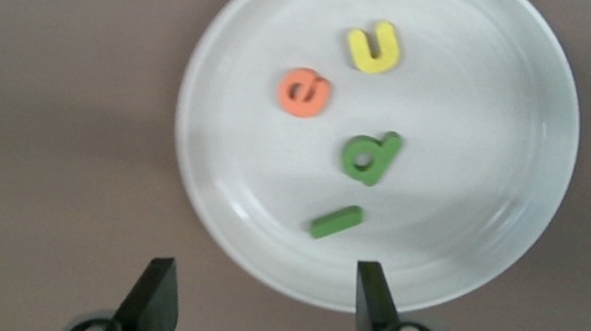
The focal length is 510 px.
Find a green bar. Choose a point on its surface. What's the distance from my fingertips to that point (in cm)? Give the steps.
Where the fingertips would meet: at (268, 287), depth ~ 16.4 cm
Green bar: at (346, 217), depth ~ 28.7 cm
Forward = object depth - fingertip depth = 28.7 - 16.4 = 12.3 cm
Right of the fingertips ~ 3.6 cm
Down from the fingertips ~ 0.5 cm
Total distance = sqrt(forward**2 + right**2 + down**2) = sqrt(12.3**2 + 3.6**2 + 0.5**2) = 12.8 cm
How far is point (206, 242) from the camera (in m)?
0.310
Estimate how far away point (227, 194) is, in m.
0.282
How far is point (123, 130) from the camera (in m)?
0.292
